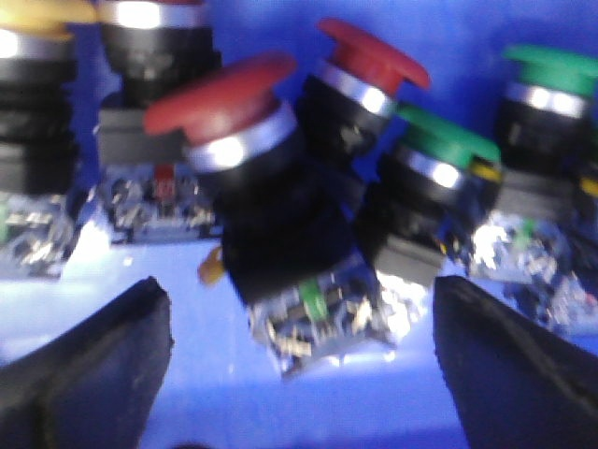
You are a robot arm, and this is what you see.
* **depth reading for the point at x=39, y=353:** 75 mm
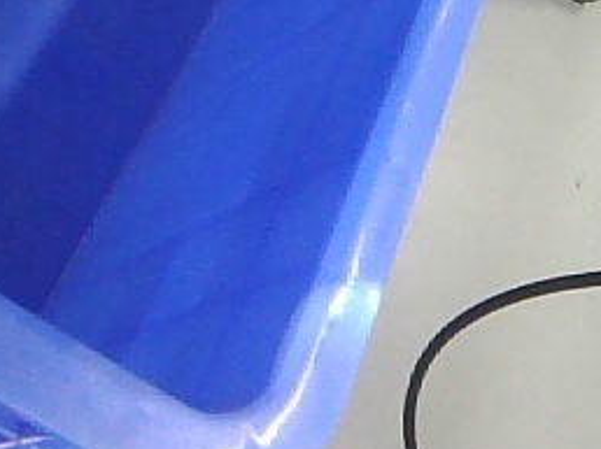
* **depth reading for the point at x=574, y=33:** 1629 mm
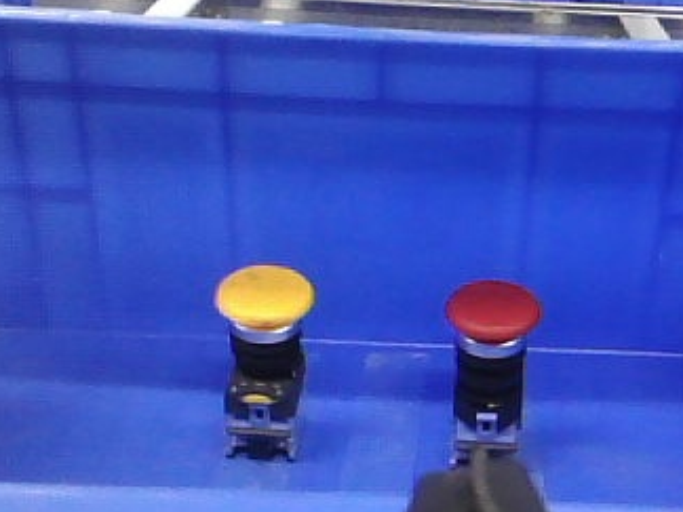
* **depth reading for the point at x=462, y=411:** 433 mm
